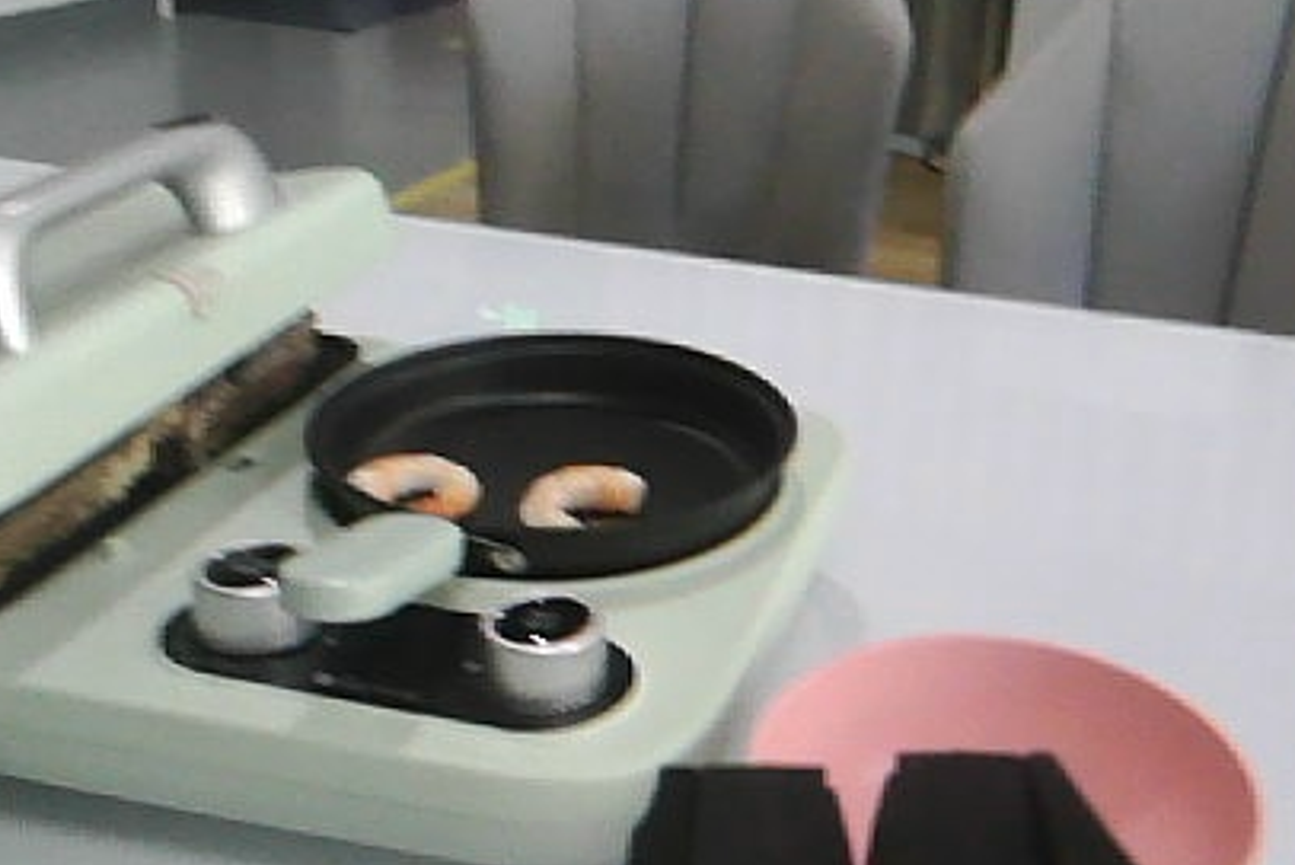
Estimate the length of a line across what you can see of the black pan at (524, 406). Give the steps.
Real size: about 15.5 cm
Edge pixels: (310, 456), (786, 456)
Size in pixels = 786 - 310 = 476 px
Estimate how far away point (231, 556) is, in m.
0.437
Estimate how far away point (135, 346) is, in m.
0.458
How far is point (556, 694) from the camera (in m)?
0.412
